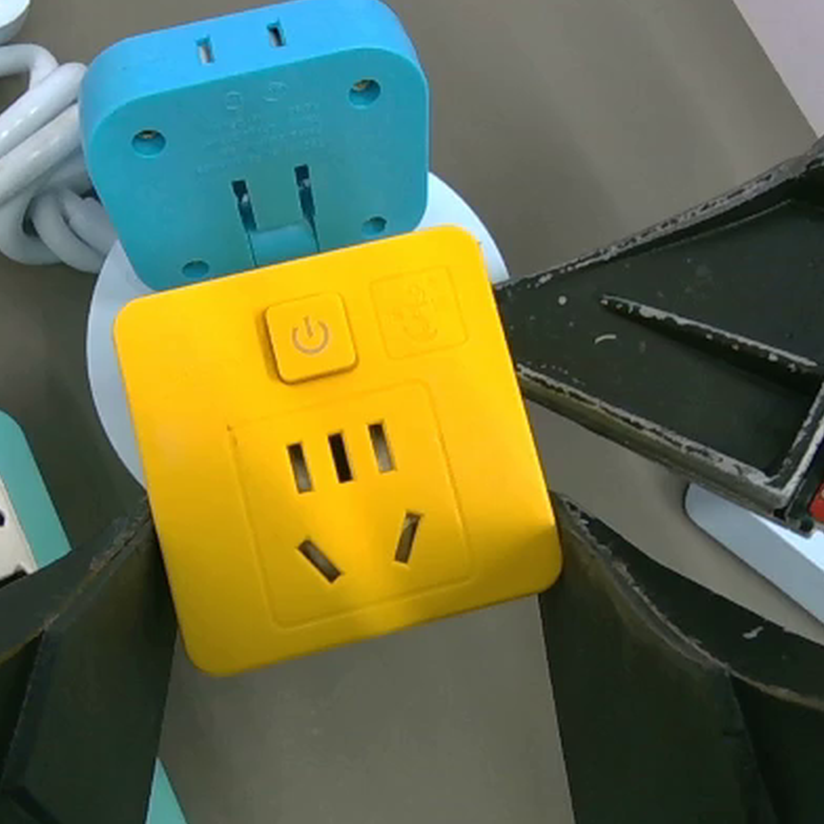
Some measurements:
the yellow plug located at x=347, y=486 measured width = 58 millimeters
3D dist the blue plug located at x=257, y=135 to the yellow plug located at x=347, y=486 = 63 millimeters
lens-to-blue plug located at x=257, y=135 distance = 141 millimeters
